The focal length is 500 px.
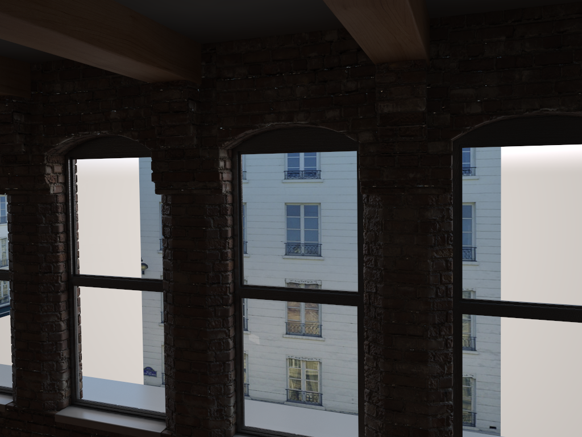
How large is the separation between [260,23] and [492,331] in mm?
2279

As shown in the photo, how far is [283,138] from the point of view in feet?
11.1

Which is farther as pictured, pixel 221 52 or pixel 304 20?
pixel 221 52

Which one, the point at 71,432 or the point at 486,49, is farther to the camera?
the point at 71,432

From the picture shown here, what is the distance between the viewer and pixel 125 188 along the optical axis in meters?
3.87

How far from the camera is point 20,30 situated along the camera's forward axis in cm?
211

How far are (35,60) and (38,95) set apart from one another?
26 cm

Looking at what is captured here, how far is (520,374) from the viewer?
2.97m

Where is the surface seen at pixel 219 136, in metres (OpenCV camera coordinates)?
(-0.47, -0.38, 3.32)

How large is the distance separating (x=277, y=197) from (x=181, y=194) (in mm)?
666

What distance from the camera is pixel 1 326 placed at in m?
4.30

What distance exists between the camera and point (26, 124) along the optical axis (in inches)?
150

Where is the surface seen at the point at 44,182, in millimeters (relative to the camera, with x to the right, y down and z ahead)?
(-1875, -93, 3831)

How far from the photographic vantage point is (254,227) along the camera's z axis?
3521 mm

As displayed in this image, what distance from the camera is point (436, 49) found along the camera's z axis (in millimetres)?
2855

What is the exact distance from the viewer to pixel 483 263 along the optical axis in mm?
3036

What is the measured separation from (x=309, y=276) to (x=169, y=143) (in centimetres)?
130

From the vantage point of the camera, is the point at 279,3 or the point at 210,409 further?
the point at 210,409

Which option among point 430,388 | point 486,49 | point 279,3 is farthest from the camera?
point 430,388

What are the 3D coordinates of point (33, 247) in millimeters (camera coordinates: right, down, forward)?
(-2007, 406, 3929)

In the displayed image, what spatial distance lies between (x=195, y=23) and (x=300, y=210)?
1354mm

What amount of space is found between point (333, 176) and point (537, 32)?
1.42m

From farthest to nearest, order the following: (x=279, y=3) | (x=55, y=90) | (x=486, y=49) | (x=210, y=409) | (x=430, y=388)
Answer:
(x=55, y=90), (x=210, y=409), (x=430, y=388), (x=486, y=49), (x=279, y=3)
